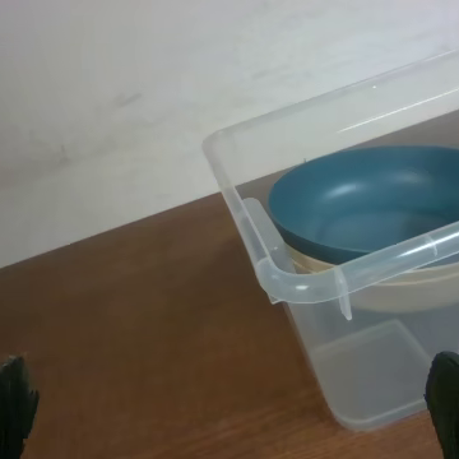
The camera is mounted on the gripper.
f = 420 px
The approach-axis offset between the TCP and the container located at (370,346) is 4 in.
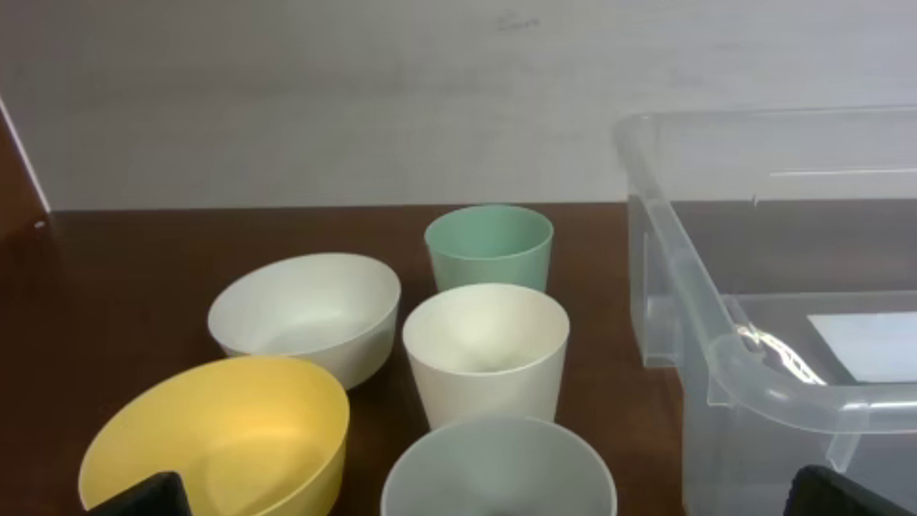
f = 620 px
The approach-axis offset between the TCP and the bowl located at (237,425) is 8 in.
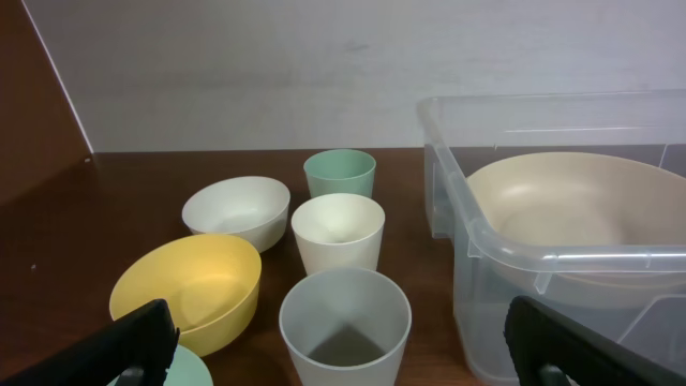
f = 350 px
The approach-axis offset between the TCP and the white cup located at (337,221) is 8 in.
